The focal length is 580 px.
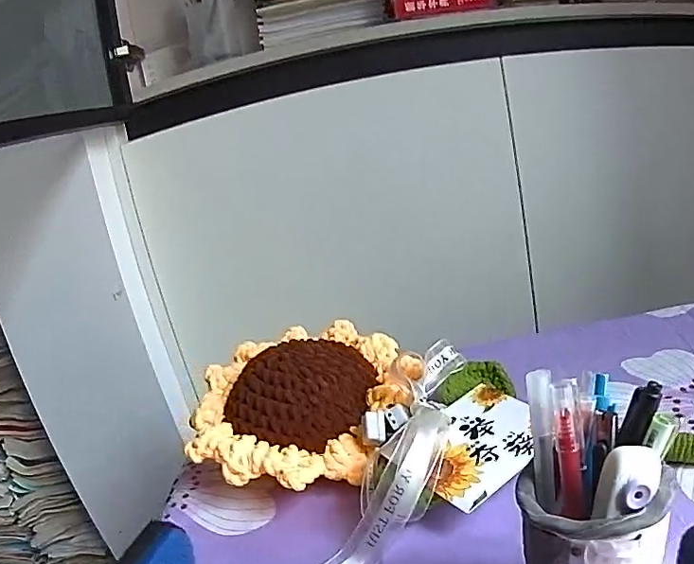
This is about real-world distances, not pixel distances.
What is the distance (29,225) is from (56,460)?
462 mm

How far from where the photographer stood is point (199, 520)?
0.426 metres

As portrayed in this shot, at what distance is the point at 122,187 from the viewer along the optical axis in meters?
0.762

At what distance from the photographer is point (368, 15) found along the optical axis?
0.756m

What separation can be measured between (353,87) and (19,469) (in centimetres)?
89.7

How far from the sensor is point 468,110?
2.403 feet

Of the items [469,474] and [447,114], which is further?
[447,114]

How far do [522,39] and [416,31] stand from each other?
145 mm

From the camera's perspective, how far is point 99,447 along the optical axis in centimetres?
81.6

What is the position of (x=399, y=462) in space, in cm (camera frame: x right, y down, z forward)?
(3.2, 11.5, 36.0)

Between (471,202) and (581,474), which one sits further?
(471,202)

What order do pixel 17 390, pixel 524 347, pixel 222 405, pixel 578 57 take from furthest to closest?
pixel 17 390
pixel 578 57
pixel 524 347
pixel 222 405

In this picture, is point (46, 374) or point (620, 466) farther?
point (46, 374)

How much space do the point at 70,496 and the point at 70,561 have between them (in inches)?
6.56

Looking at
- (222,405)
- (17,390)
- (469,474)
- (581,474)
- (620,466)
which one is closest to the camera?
(620,466)

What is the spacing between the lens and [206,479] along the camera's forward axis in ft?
1.567

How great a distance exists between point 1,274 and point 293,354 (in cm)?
53.8

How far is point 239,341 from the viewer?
0.833m

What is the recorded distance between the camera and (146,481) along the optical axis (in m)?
0.833

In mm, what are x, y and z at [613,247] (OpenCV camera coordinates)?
(383, -58, 780)

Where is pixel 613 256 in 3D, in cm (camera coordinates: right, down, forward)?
(38.5, -4.4, 78.4)

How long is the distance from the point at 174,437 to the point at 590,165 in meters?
0.708

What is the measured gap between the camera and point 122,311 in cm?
75.2
